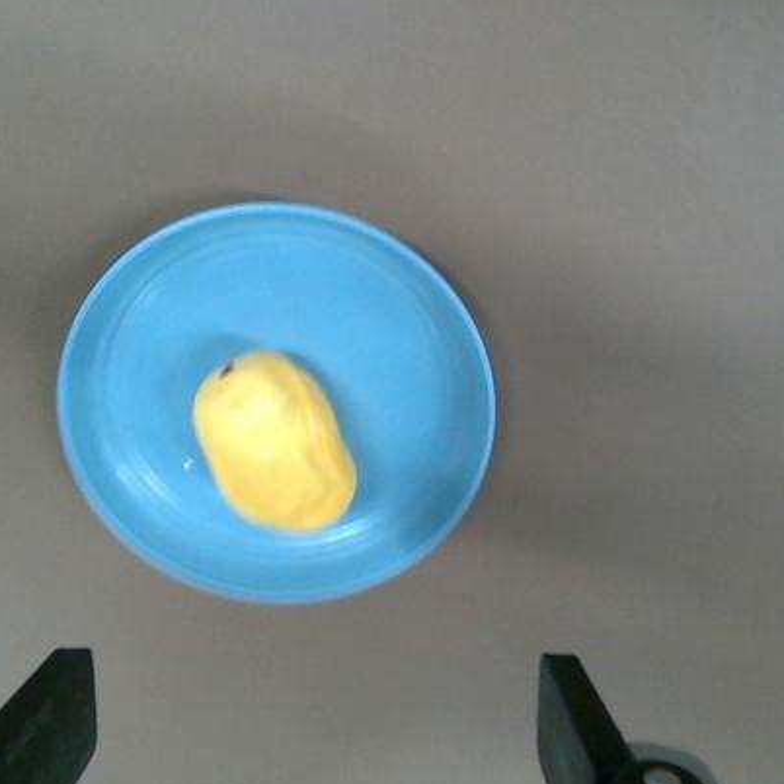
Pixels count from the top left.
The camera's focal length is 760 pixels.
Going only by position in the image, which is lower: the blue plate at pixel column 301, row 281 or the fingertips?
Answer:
the fingertips
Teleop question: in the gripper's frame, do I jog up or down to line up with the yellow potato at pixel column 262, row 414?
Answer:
up
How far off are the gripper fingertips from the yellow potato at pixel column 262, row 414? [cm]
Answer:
16.2 cm
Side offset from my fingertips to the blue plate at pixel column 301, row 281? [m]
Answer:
0.019 m to the left
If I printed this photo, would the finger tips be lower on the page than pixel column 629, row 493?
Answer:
yes
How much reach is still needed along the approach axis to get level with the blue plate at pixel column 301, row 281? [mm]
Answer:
182 mm
